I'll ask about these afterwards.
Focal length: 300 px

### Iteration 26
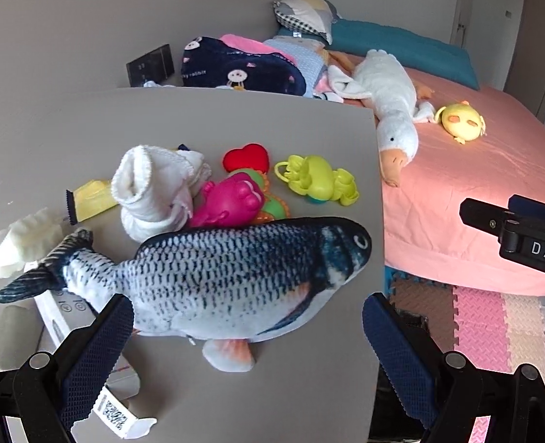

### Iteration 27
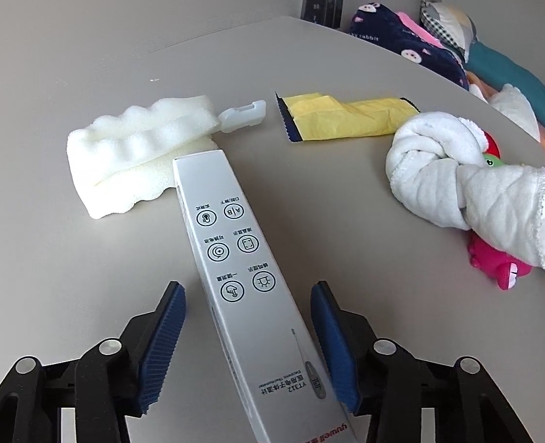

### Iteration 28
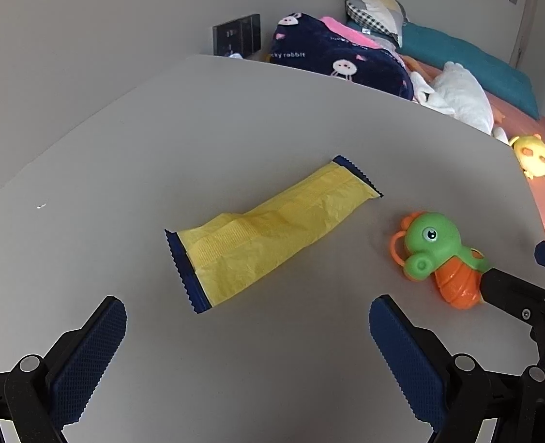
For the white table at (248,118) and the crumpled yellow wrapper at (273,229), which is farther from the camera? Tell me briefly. The white table, by depth.
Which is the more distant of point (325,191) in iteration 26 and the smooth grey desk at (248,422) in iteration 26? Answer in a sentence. I'd go with point (325,191) in iteration 26.
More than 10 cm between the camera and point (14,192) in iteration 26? Yes.
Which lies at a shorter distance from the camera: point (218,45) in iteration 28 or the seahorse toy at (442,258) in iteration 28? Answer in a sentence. The seahorse toy at (442,258) in iteration 28 sits closer.
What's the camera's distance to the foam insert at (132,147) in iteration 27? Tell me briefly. Approximately 11.8 cm.
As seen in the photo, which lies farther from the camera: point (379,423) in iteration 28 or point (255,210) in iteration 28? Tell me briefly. Point (255,210) in iteration 28.
